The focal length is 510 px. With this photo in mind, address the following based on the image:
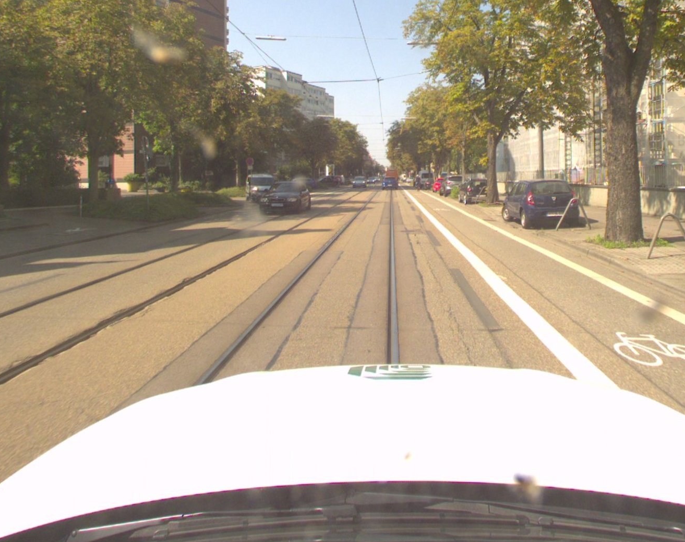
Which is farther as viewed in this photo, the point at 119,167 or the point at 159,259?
the point at 119,167

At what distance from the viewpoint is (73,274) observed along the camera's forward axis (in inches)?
357

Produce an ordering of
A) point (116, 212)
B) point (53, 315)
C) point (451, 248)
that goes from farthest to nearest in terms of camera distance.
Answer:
point (116, 212) → point (451, 248) → point (53, 315)

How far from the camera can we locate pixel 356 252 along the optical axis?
420 inches

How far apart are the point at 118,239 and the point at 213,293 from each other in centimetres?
933

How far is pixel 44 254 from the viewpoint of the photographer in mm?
12689

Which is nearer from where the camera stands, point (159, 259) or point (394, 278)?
point (394, 278)

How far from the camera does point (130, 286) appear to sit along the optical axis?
7880 mm

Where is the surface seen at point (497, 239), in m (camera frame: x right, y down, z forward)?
(4.01, -0.80, 12.73)

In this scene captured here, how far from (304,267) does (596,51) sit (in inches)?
364

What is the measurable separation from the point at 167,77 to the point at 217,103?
421 cm

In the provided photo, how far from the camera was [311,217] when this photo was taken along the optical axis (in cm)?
2039

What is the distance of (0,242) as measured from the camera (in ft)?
45.0

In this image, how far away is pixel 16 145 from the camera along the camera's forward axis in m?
33.7

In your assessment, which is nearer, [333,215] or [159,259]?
[159,259]

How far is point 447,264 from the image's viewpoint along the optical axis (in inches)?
351

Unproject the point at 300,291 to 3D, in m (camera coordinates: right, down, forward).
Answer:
(-0.55, 0.23, 7.22)

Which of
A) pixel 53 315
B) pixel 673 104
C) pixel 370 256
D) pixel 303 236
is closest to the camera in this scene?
pixel 53 315

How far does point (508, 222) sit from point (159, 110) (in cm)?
1886

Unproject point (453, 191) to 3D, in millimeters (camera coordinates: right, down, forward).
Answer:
(7873, -5450, 34662)

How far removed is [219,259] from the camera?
406 inches

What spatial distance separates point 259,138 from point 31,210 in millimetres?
17927

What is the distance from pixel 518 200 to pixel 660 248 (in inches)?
253
